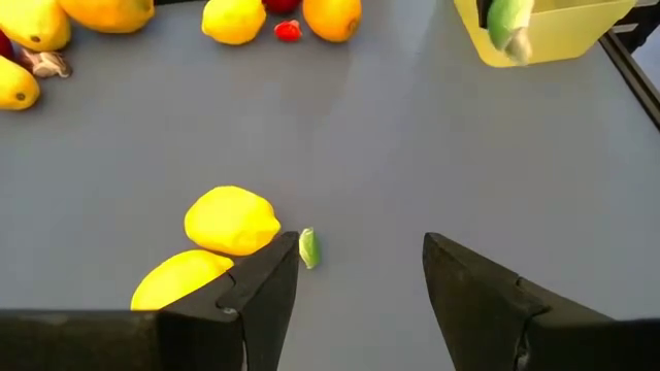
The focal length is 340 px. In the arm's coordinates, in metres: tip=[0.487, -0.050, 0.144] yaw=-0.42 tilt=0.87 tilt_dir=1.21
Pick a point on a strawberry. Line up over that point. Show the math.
Strawberry: pixel (287, 30)
Spot straight below the gripper: (361, 318)
Offset right in the image: about -0.070 m
Offset up in the image: about 0.292 m
Image right, in the arm's axes = (cos(yaw), sin(yaw)) = (cos(-0.42), sin(-0.42)) = (0.913, -0.408)
Image up, in the arm's axes = (-sin(yaw), cos(yaw)) = (0.408, 0.913)
Move = offset right * image right + offset up * image up = -0.070 * (0.913, -0.408) + 0.292 * (0.408, 0.913) = (0.055, 0.295) m
Goal = tip + move = (0.487, -0.050) + (0.055, 0.295) = (0.542, 0.245) m
Length of the move = sqrt(0.055^2 + 0.295^2) = 0.300 m
Lined up before the move (within 0.02 m)? 0.300 >= 0.02, so no
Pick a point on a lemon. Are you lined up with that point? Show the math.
Lemon: pixel (196, 266)
Spot straight below the gripper: (361, 318)
Offset right in the image: about -0.108 m
Offset up in the image: about 0.027 m
Image right, in the arm's axes = (cos(yaw), sin(yaw)) = (cos(-0.42), sin(-0.42)) = (0.913, -0.408)
Image up, in the arm's axes = (-sin(yaw), cos(yaw)) = (0.408, 0.913)
Move = offset right * image right + offset up * image up = -0.108 * (0.913, -0.408) + 0.027 * (0.408, 0.913) = (-0.088, 0.069) m
Goal = tip + move = (0.487, -0.050) + (-0.088, 0.069) = (0.399, 0.019) m
Length of the move = sqrt((-0.088)^2 + 0.069^2) = 0.112 m
Lined up (within 0.02 m)? 0.112 >= 0.02, so no
